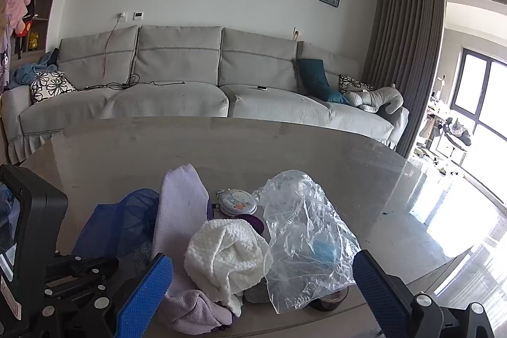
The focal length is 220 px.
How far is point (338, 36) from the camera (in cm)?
195.6
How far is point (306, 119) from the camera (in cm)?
142.3
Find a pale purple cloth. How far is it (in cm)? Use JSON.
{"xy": [183, 217], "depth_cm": 20.5}
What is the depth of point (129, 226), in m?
0.20
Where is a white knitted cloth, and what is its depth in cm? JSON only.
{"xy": [227, 257], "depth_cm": 16.2}
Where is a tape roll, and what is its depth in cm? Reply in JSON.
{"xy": [330, 302], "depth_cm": 19.9}
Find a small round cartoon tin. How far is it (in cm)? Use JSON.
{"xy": [236, 202], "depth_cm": 31.4}
